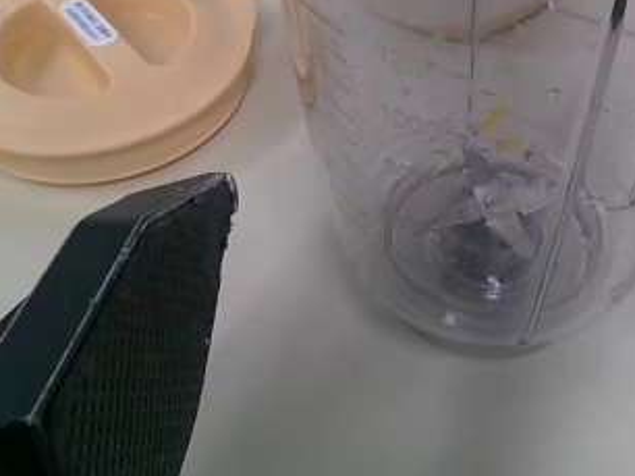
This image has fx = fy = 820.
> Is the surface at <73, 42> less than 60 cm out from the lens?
yes
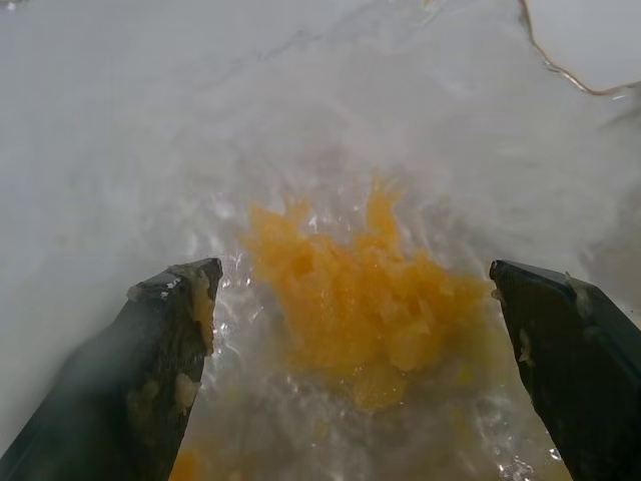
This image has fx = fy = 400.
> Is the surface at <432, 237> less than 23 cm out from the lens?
yes
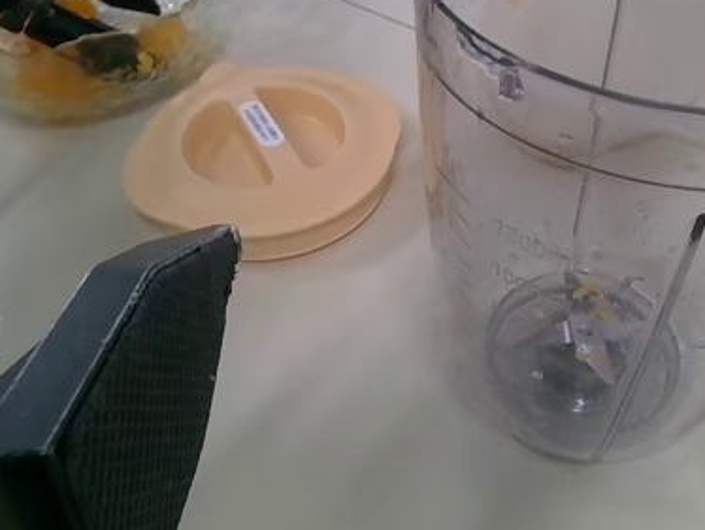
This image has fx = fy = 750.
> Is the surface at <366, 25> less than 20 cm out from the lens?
no
